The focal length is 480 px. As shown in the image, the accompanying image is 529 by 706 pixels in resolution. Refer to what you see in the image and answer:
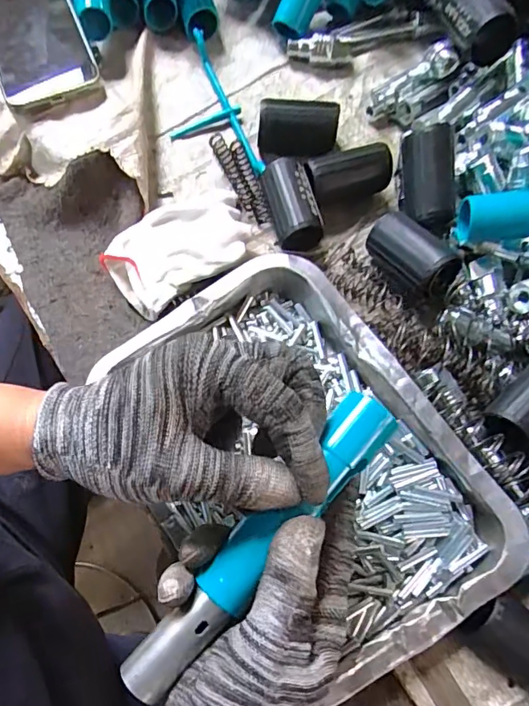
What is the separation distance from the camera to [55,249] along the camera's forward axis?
0.392 meters

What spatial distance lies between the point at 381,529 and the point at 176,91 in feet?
1.374

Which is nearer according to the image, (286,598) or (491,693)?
(286,598)

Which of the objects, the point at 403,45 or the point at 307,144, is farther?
the point at 403,45

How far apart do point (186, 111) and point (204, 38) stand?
0.080 metres

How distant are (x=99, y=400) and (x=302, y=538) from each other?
10.7 centimetres

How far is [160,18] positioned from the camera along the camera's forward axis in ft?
1.651

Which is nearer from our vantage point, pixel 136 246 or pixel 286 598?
pixel 286 598

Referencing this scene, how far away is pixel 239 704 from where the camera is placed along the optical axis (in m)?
0.163

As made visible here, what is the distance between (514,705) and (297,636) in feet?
0.657

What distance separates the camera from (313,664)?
0.595 feet

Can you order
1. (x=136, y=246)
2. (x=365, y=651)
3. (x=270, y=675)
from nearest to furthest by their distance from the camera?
(x=270, y=675) → (x=365, y=651) → (x=136, y=246)

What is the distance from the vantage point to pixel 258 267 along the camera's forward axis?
0.359 metres

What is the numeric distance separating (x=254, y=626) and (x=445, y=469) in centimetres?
18.5

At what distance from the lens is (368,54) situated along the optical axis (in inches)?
20.97

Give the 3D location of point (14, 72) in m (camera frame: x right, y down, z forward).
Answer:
(-0.205, -0.221, 0.410)

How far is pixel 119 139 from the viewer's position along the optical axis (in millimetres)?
398

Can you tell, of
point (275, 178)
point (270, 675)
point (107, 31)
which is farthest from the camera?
point (107, 31)

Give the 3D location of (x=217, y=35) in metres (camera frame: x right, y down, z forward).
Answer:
(-0.052, -0.294, 0.522)

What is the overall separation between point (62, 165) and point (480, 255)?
33.0 centimetres

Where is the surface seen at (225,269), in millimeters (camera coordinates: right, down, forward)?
(-31, -56, 362)

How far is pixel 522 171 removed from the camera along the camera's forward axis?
1.414 ft

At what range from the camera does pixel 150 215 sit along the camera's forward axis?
0.384m
